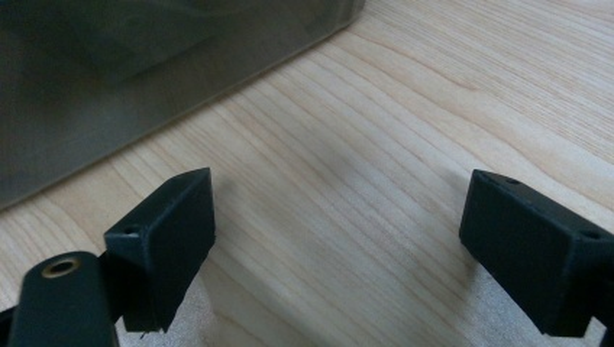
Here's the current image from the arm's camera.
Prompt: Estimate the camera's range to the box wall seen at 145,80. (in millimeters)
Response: about 101 mm

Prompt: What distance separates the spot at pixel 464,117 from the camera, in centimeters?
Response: about 12.2 cm

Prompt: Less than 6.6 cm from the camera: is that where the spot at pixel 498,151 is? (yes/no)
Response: no

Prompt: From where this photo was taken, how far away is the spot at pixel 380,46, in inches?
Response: about 5.5 in

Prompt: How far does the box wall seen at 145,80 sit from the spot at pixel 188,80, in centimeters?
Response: about 1.5 cm

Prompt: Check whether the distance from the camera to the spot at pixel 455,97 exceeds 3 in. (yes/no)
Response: yes

